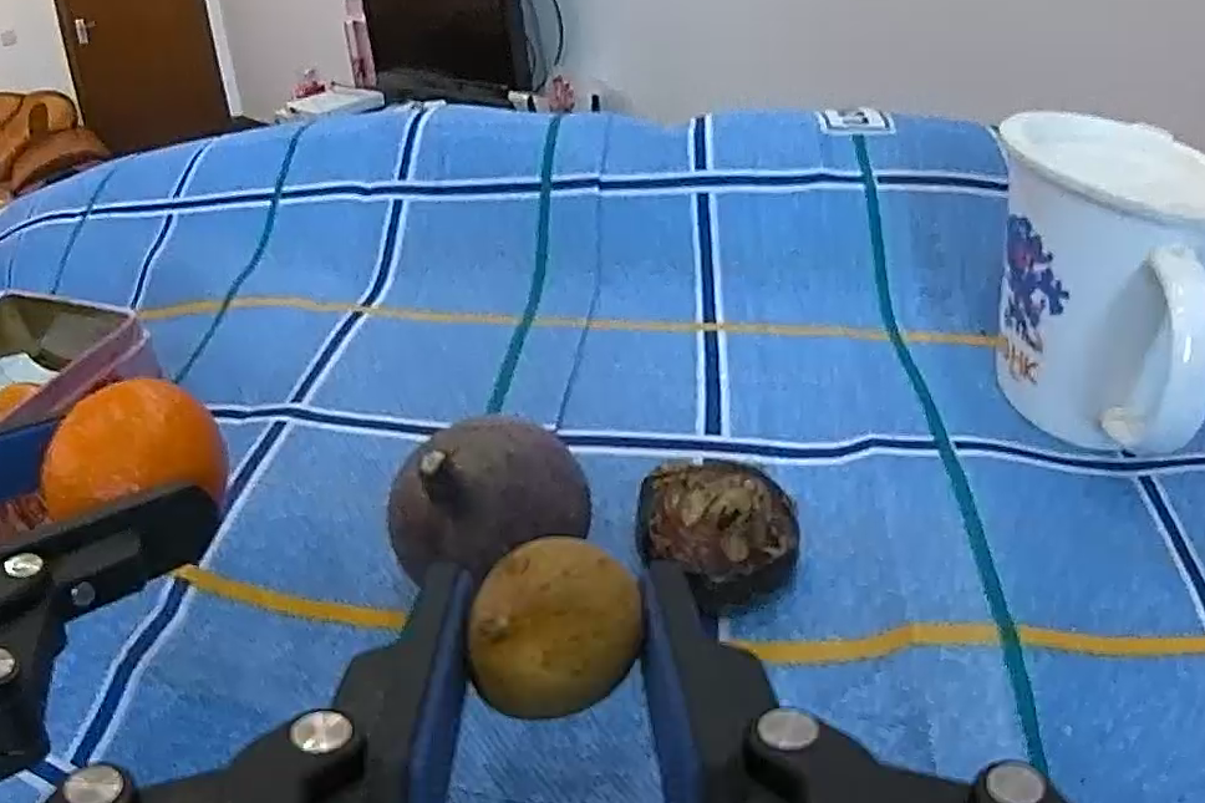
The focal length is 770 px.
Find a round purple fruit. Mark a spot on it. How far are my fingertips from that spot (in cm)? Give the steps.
Where the fingertips would meet: pixel (554, 606), depth ~ 12.9 cm
Round purple fruit: pixel (491, 497), depth ~ 17.3 cm
Ahead = object depth - fingertip depth = 17.3 - 12.9 = 4.4 cm
Right of the fingertips ~ -1.4 cm
Down from the fingertips ~ -1.3 cm
Distance = sqrt(ahead**2 + right**2 + down**2) = sqrt(4.4**2 + (-1.4)**2 + (-1.3)**2) = 4.8 cm
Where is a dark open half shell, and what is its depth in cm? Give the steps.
Pixel: (721, 534)
Opposite edges: (636, 539), (799, 539)
Apparent size = 799 - 636 = 163 px
Actual size ~ 4.2 cm
Depth = focal length * actual size / apparent size = 770 * 4.2 / 163 = 19.8 cm
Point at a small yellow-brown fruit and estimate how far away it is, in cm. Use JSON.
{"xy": [555, 624], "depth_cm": 10.3}
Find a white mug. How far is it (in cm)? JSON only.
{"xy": [1113, 279], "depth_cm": 18.1}
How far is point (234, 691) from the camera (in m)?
0.177
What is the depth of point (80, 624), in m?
0.195
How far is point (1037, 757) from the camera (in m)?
0.127
